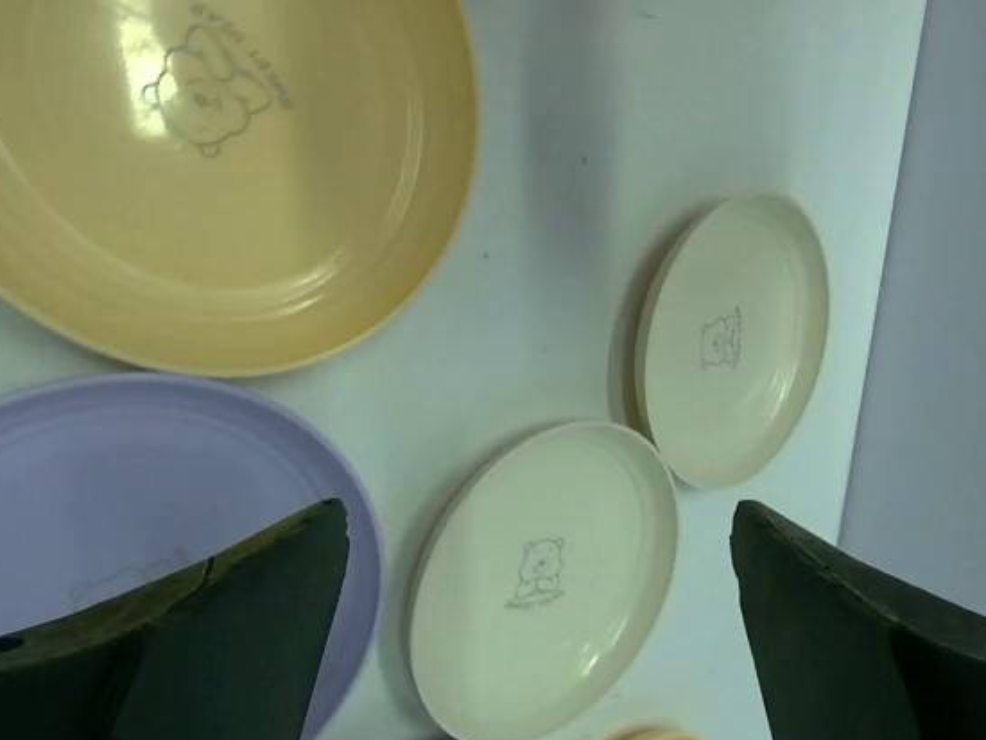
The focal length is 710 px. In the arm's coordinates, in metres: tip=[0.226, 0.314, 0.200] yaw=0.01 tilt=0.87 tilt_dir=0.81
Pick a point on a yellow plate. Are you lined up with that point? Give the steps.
Yellow plate: pixel (207, 162)
Where the gripper would land if it went straight down: (278, 379)
Gap right in the image ≈ -0.011 m
Gap up in the image ≈ 0.080 m
Image right, in the arm's axes = (cos(yaw), sin(yaw)) = (cos(0.01), sin(0.01)) = (1.000, 0.010)
Image up, in the arm's axes = (-sin(yaw), cos(yaw)) = (-0.010, 1.000)
Move = gap right × image right + gap up × image up = -0.011 × (1.000, 0.010) + 0.080 × (-0.010, 1.000) = (-0.012, 0.080) m
Goal = tip + move = (0.226, 0.314) + (-0.012, 0.080) = (0.214, 0.394) m
Length of the move = √((-0.012)² + 0.080²) = 0.081 m
Lined up (within 0.02 m)? 0.081 ≥ 0.02, so no
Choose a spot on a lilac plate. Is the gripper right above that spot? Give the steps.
Lilac plate: pixel (117, 522)
Where the gripper would land if it went straight down: (278, 379)
Gap right in the image ≈ -0.061 m
Gap up in the image ≈ -0.050 m
Image right, in the arm's axes = (cos(yaw), sin(yaw)) = (cos(0.01), sin(0.01)) = (1.000, 0.010)
Image up, in the arm's axes = (-sin(yaw), cos(yaw)) = (-0.010, 1.000)
Move = gap right × image right + gap up × image up = -0.061 × (1.000, 0.010) + (-0.050) × (-0.010, 1.000) = (-0.060, -0.051) m
Goal = tip + move = (0.226, 0.314) + (-0.060, -0.051) = (0.166, 0.263) m
Length of the move = √((-0.060)² + (-0.051)²) = 0.079 m
Lined up (within 0.02 m)? 0.079 ≥ 0.02, so no
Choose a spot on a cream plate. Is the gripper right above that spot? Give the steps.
Cream plate: pixel (547, 585)
Where the gripper would land if it went straight down: (278, 379)
Gap right in the image ≈ 0.149 m
Gap up in the image ≈ -0.153 m
Image right, in the arm's axes = (cos(yaw), sin(yaw)) = (cos(0.01), sin(0.01)) = (1.000, 0.010)
Image up, in the arm's axes = (-sin(yaw), cos(yaw)) = (-0.010, 1.000)
Move = gap right × image right + gap up × image up = 0.149 × (1.000, 0.010) + (-0.153) × (-0.010, 1.000) = (0.151, -0.152) m
Goal = tip + move = (0.226, 0.314) + (0.151, -0.152) = (0.377, 0.162) m
Length of the move = √(0.151² + (-0.152)²) = 0.214 m
Lined up (within 0.02 m)? 0.214 ≥ 0.02, so no
